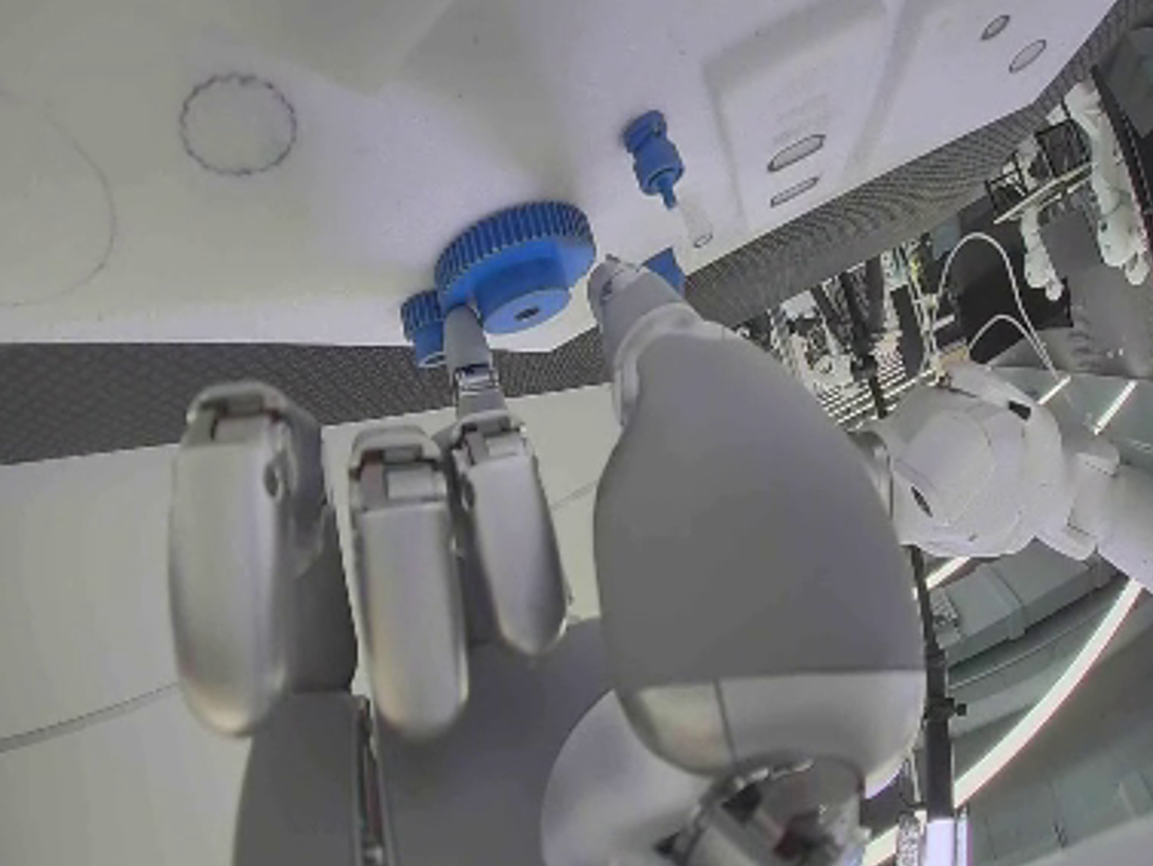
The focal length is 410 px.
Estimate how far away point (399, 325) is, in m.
0.17
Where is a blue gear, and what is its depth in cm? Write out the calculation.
Pixel: (521, 267)
Edge pixels: (440, 295), (590, 245)
Size in pixels = √((590 − 440)² + (295 − 245)²) = 158 px
Actual size ≈ 5.2 cm
Distance from the camera = focal length × actual size / size in pixels = 410 × 5.2 / 158 = 13.5 cm
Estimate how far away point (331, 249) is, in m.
0.10
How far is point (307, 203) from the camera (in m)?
0.08
